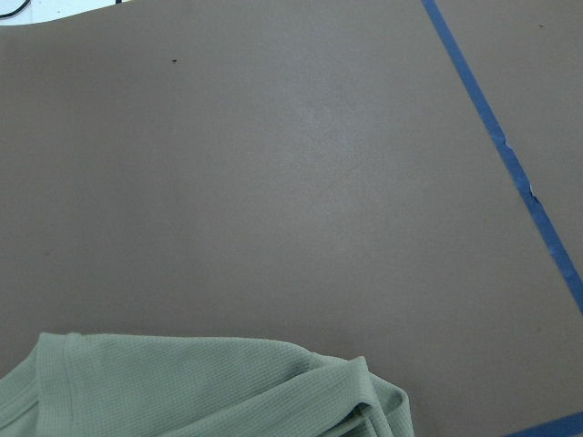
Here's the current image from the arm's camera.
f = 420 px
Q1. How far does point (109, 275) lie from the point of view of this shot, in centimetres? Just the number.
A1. 27.8

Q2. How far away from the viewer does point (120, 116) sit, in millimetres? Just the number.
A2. 326

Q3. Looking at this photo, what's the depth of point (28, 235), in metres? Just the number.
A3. 0.293

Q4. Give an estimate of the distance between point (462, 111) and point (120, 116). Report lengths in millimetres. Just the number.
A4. 259

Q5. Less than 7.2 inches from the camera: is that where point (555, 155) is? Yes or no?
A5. No

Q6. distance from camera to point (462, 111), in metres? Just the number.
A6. 0.312

